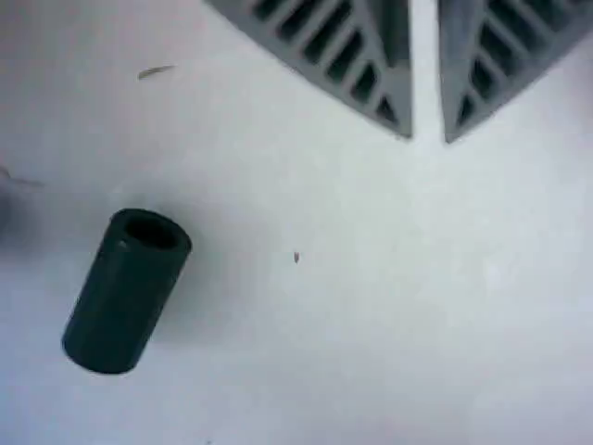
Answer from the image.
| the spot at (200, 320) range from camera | 18 centimeters |
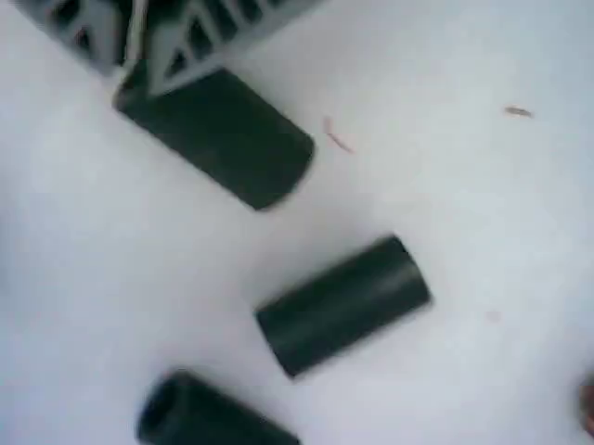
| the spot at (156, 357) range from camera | 18 centimeters |
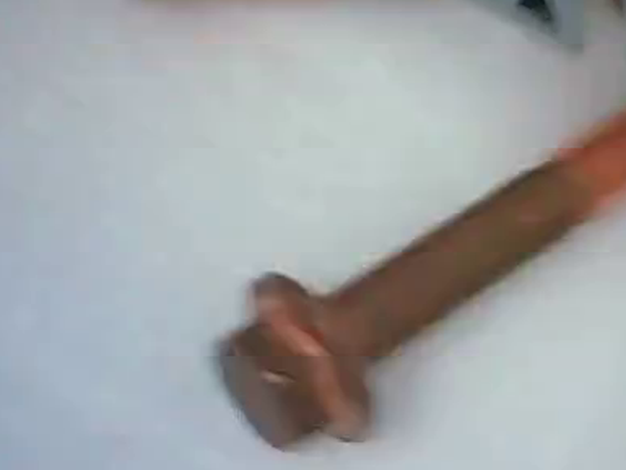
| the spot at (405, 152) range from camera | 19 centimeters |
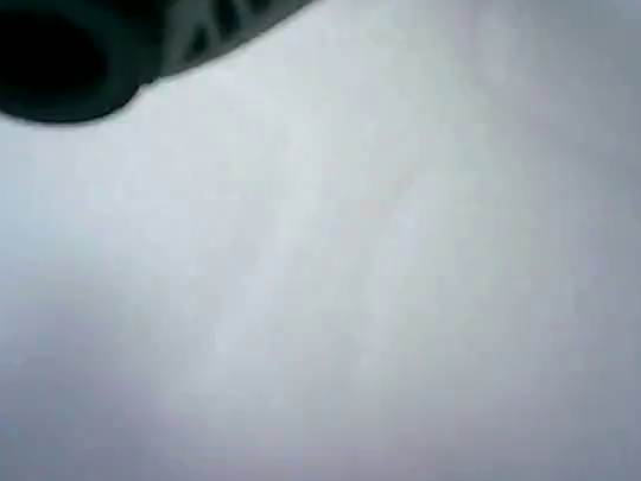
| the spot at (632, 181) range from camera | 17 centimeters |
